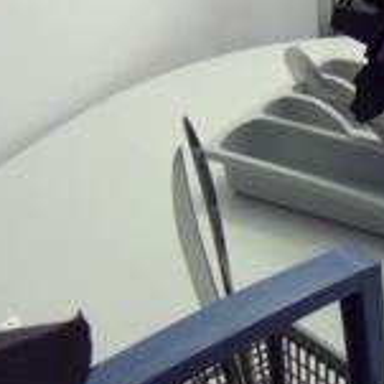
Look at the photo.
**Question:** distance from camera to the spot at pixel (367, 31) in cm? Roughly is fine. Just the number.
**Answer:** 49

**Question:** Depth estimate for the spot at pixel (344, 176), please. [cm] Roughly is fine. Just the number.
**Answer:** 59

**Question:** Find the depth of the handle @ (222, 321). [cm] Roughly is fine. Just the number.
**Answer:** 18

**Question:** How far off is the spot at pixel (29, 222) from whoever took this picture in cm? Roughly is fine. Just the number.
**Answer:** 64

